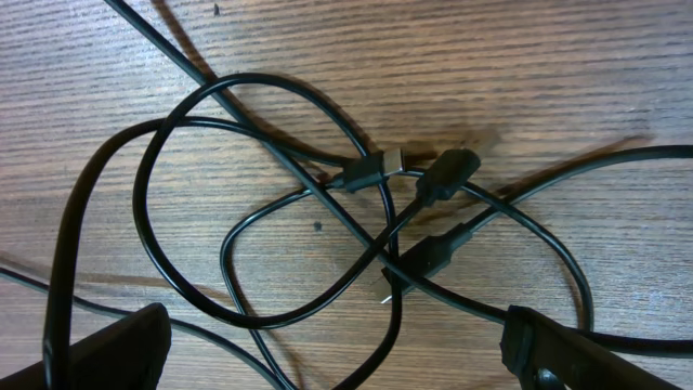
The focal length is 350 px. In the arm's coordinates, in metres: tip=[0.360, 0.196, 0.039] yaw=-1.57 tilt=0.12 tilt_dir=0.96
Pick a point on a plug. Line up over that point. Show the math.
Plug: at (427, 258)
Going straight down, the gripper lands at: (355, 242)
Offset right in the picture: about 0.026 m
Offset up in the picture: about 0.000 m
Picture right, in the arm's axes = (cos(yaw), sin(yaw)) = (cos(-1.57), sin(-1.57)) = (0.001, -1.000)
Picture up, in the arm's axes = (-sin(yaw), cos(yaw)) = (1.000, 0.001)
Move = offset right * picture right + offset up * picture up = 0.026 * (0.001, -1.000) + 0.000 * (1.000, 0.001) = (0.000, -0.026) m
New position = tip + move = (0.360, 0.196) + (0.000, -0.026) = (0.360, 0.170) m
Length of the move = sqrt(0.000^2 + (-0.026)^2) = 0.026 m
Lined up before the move (within 0.02 m)? 0.026 >= 0.02, so no
